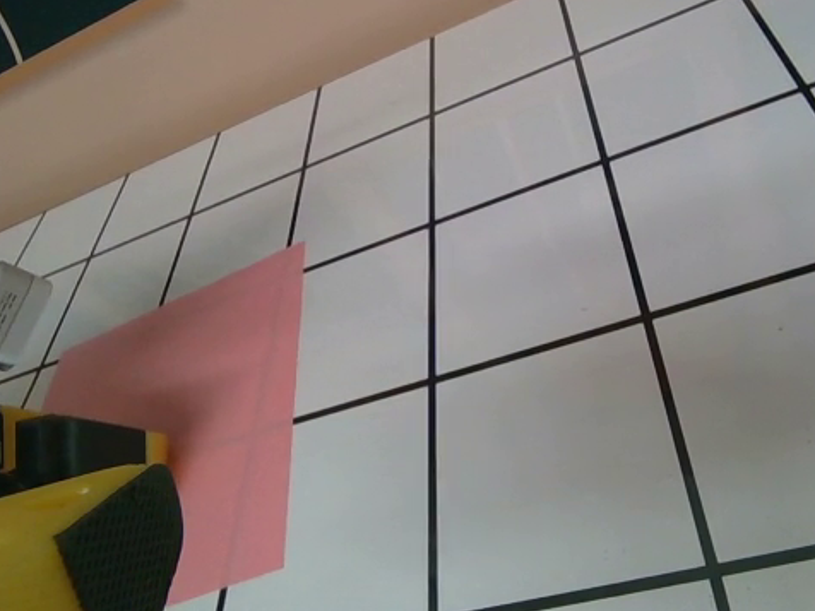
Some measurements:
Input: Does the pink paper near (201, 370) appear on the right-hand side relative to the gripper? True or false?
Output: False.
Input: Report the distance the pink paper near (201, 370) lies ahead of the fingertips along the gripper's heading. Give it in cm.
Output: 24.1cm.
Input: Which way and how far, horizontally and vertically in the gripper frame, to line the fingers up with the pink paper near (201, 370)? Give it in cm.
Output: 16.5cm left, 15.9cm down.
